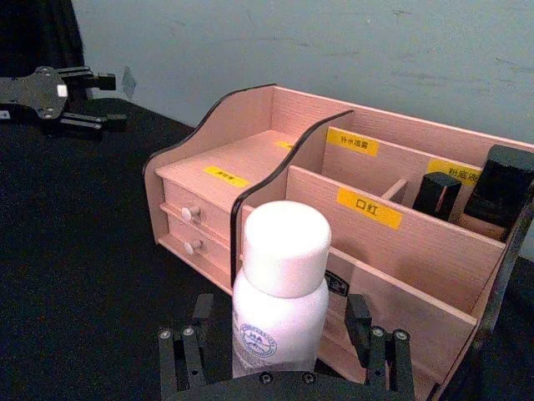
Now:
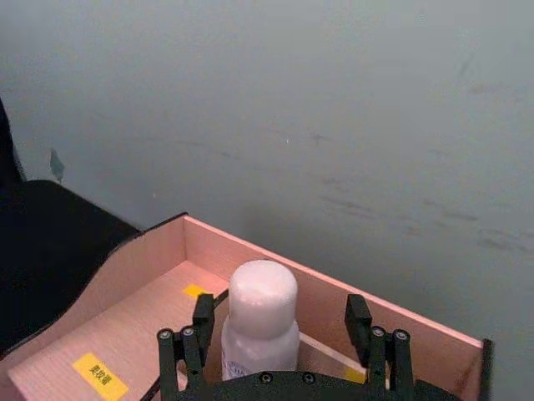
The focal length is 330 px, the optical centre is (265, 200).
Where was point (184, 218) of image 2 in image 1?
[274, 87]
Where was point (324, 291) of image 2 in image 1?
[403, 129]
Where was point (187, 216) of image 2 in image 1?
[276, 86]
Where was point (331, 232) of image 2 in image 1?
[401, 106]
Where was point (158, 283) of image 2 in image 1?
[251, 139]
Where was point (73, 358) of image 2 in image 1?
[201, 167]
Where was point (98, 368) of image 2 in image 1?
[222, 172]
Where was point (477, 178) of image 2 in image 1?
out of view
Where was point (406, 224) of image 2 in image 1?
[475, 86]
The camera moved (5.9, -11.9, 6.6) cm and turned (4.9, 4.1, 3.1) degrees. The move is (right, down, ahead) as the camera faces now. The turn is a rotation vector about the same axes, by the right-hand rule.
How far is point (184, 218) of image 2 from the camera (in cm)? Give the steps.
In image 1: (274, 87)
Lens distortion: small
With the camera's turn undone = (274, 87) rotated by (-4.9, -4.1, -3.1) degrees = (245, 118)
Shift in y = 118 - 218 = -100 px
Pixels from centre = 118 - 200 = -82 px
Depth = (focal length * move down - pixels from centre * move ahead) / shift = (330 * (-11.9) - (-82) * 6.6) / (-100) = (-3927 - (-541.2)) / (-100) = -3385.8 / (-100) = 33.9 cm
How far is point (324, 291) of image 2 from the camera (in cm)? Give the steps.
In image 1: (403, 129)
Lens distortion: small
With the camera's turn undone = (403, 129) rotated by (-4.9, -4.1, -3.1) degrees = (371, 153)
Shift in y = 153 - 291 = -138 px
Pixels from centre = 153 - 200 = -47 px
Depth = (focal length * move down - pixels from centre * move ahead) / shift = (330 * (-11.9) - (-47) * 6.6) / (-138) = (-3927 - (-310.2)) / (-138) = -3616.8 / (-138) = 26.2 cm
